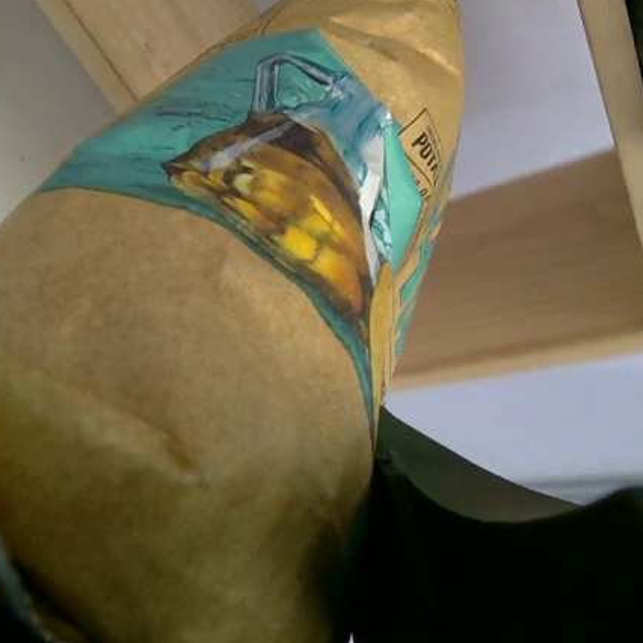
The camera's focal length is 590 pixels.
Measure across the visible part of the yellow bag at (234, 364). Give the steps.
Real size ≈ 8.2 cm
Edge pixels: (112, 125), (345, 581)
Size in pixels = √((345 − 112)² + (581 − 125)²) = 512 px
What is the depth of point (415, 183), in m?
0.13
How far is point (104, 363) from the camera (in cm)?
6.7
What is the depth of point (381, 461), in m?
0.09
